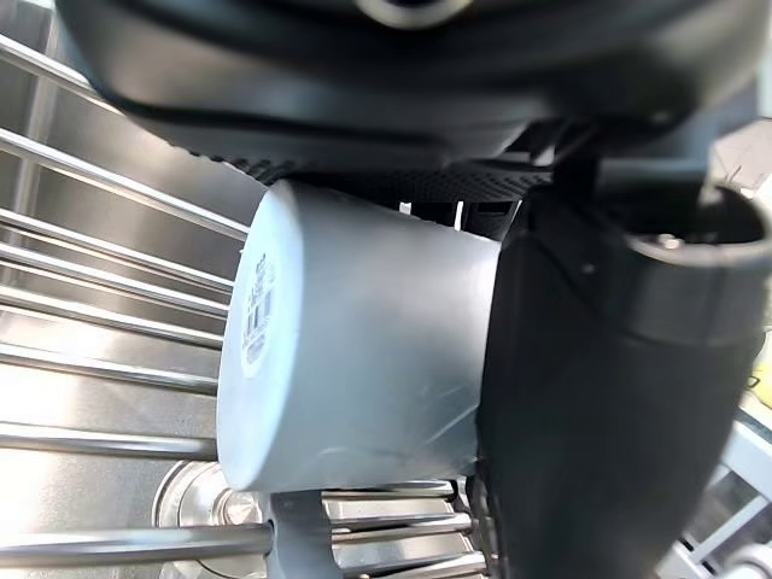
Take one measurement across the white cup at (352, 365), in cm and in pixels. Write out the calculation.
Physical size: about 5.8 cm
Edge pixels: (339, 487), (371, 205)
Size in pixels = sqrt((371 - 339)^2 + (487 - 205)^2) = 284 px
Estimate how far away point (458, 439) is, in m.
0.078
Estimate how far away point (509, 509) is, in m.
0.065
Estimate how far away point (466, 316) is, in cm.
7.6
